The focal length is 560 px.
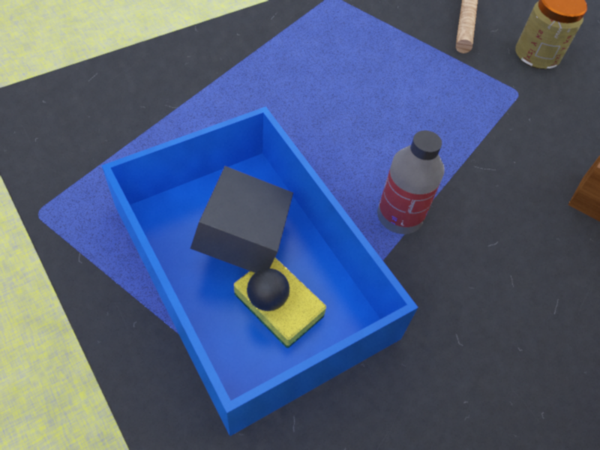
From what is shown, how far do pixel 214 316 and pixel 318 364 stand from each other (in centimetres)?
14.2

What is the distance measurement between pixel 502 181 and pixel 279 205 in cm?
31.0

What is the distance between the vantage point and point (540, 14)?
2.649ft

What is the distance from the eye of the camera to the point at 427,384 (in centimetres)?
56.9

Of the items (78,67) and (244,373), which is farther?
(78,67)

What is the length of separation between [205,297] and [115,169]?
0.554 feet

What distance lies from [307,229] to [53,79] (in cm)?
42.3

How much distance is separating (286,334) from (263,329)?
0.036 m

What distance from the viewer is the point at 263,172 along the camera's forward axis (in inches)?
27.78

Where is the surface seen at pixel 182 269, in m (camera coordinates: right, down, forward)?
(-0.129, 0.049, 0.620)

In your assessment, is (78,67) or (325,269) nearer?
(325,269)

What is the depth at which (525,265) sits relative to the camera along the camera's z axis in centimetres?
65.8

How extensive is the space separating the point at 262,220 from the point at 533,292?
12.54 inches

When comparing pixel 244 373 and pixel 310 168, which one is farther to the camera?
pixel 310 168

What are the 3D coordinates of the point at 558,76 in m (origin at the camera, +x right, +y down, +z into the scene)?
(0.393, -0.226, 0.857)

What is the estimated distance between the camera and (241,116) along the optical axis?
0.658 metres

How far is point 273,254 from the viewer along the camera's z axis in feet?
1.845

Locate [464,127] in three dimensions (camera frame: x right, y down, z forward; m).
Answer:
(0.228, -0.135, 0.780)

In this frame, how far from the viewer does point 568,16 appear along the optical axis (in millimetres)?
784

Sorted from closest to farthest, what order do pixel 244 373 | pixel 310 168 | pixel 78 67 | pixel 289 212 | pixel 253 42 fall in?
pixel 244 373 < pixel 310 168 < pixel 289 212 < pixel 78 67 < pixel 253 42

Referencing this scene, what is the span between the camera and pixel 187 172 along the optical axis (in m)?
0.675

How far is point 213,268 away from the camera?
62.4 centimetres

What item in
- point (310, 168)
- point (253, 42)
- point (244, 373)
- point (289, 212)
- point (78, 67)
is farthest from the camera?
point (253, 42)
